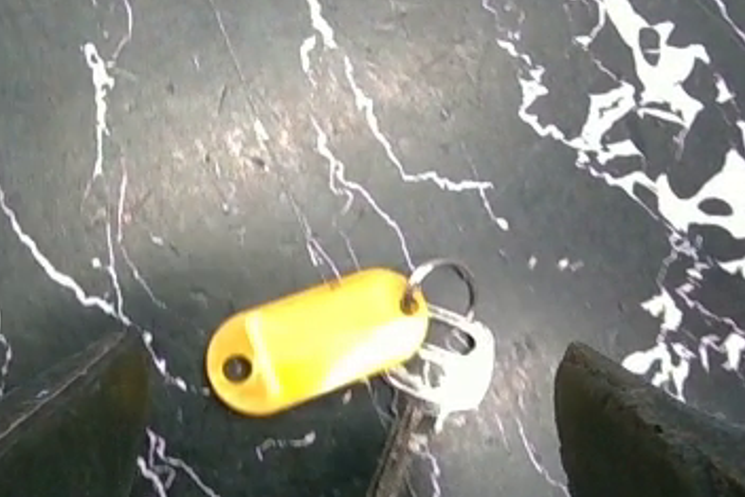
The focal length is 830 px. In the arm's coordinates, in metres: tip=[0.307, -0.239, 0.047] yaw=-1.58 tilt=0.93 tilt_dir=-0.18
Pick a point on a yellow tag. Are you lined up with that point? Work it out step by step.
Yellow tag: at (316, 341)
Spot straight below the gripper: (322, 349)
Offset right in the image ≈ -0.002 m
Offset up in the image ≈ 0.001 m
Image right, in the arm's axes = (cos(yaw), sin(yaw)) = (cos(-1.58), sin(-1.58)) = (-0.009, -1.000)
Image up, in the arm's axes = (-sin(yaw), cos(yaw)) = (1.000, -0.009)
Move = offset right × image right + offset up × image up = -0.002 × (-0.009, -1.000) + 0.001 × (1.000, -0.009) = (0.001, 0.002) m
Goal = tip + move = (0.307, -0.239) + (0.001, 0.002) = (0.308, -0.237) m
Length of the move = √(0.001² + 0.002²) = 0.002 m
Lined up (within 0.02 m)? 0.002 < 0.02, so yes
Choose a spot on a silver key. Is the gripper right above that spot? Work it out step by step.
Silver key: at (409, 430)
Spot straight below the gripper: (322, 349)
Offset right in the image ≈ 0.021 m
Offset up in the image ≈ -0.019 m
Image right, in the arm's axes = (cos(yaw), sin(yaw)) = (cos(-1.58), sin(-1.58)) = (-0.009, -1.000)
Image up, in the arm's axes = (-sin(yaw), cos(yaw)) = (1.000, -0.009)
Move = offset right × image right + offset up × image up = 0.021 × (-0.009, -1.000) + (-0.019) × (1.000, -0.009) = (-0.019, -0.021) m
Goal = tip + move = (0.307, -0.239) + (-0.019, -0.021) = (0.288, -0.260) m
Length of the move = √((-0.019)² + (-0.021)²) = 0.028 m
Lined up (within 0.02 m)? 0.028 ≥ 0.02, so no
